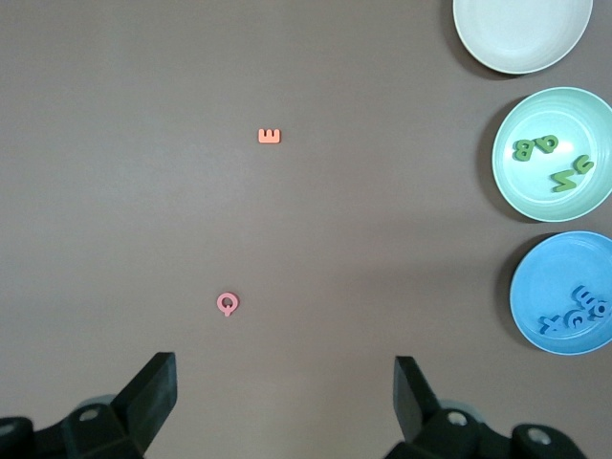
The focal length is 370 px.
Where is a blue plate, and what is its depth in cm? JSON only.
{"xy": [550, 273], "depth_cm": 58.4}
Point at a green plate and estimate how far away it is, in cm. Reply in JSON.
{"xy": [583, 120], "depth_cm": 55.1}
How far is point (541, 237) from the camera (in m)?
0.585
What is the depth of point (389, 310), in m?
0.600
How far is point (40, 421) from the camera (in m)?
0.623
